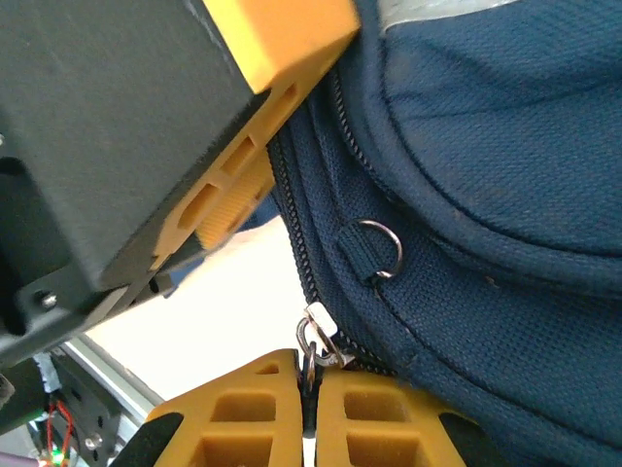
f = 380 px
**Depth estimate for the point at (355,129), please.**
~71 mm

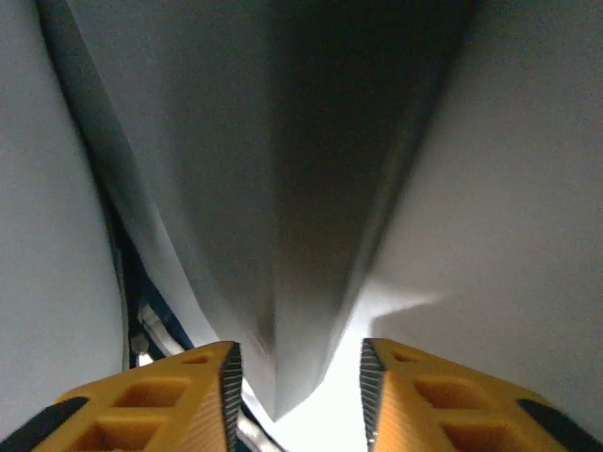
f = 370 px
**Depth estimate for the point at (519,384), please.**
~71 mm

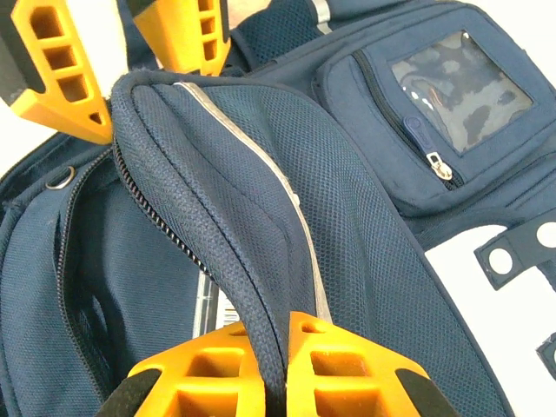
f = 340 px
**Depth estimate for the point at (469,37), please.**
~228 mm

